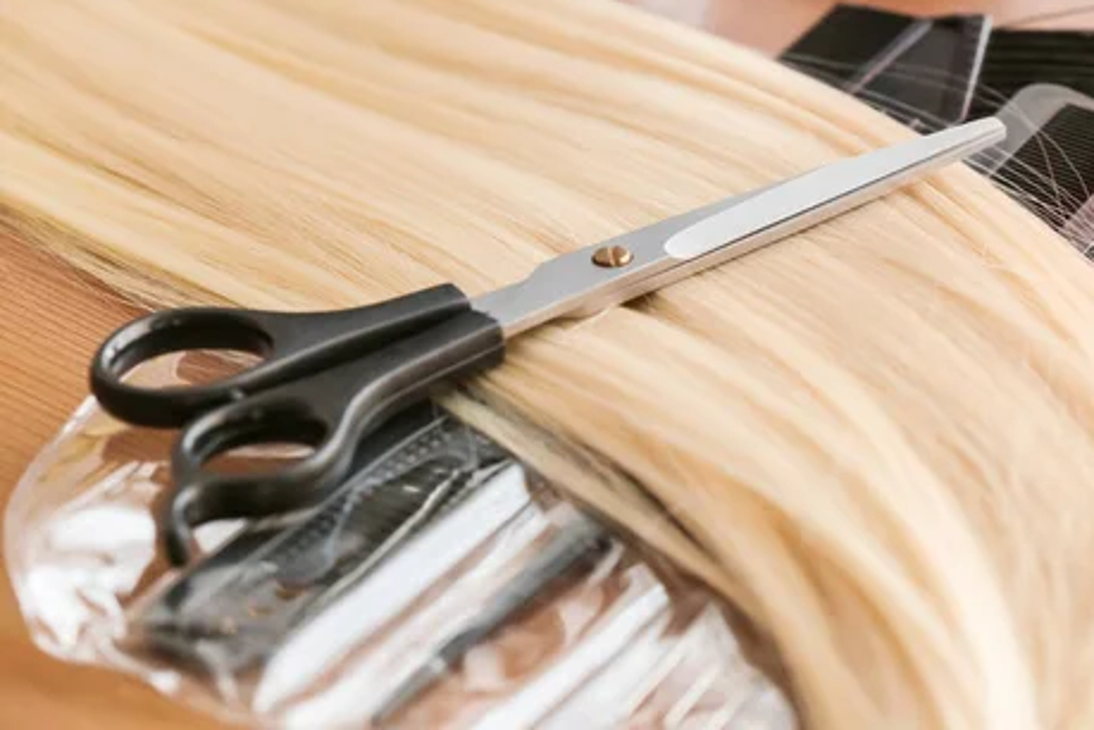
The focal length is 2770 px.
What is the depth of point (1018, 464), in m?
0.490
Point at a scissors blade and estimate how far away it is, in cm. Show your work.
Location: (720, 232)
Edge pixels: (487, 313), (1002, 127)
Size in the image = √((1002 - 487)² + (313 - 127)²) = 548 px
Physical size ≈ 10.5 cm
Depth = focal length · physical size / size in the image = 2770 · 10.5 / 548 = 53.1 cm
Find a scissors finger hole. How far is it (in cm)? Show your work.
Location: (258, 459)
Edge pixels: (203, 466), (315, 444)
Size in the image = √((315 - 203)² + (466 - 444)²) = 114 px
Physical size ≈ 2.0 cm
Depth = focal length · physical size / size in the image = 2770 · 2.0 / 114 = 48.6 cm
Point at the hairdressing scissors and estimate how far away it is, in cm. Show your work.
Location: (427, 342)
Edge pixels: (127, 421), (999, 127)
Size in the image = √((999 - 127)² + (421 - 127)²) = 920 px
Physical size ≈ 16.1 cm
Depth = focal length · physical size / size in the image = 2770 · 16.1 / 920 = 48.5 cm
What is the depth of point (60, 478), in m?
0.478
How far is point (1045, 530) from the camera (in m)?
0.477
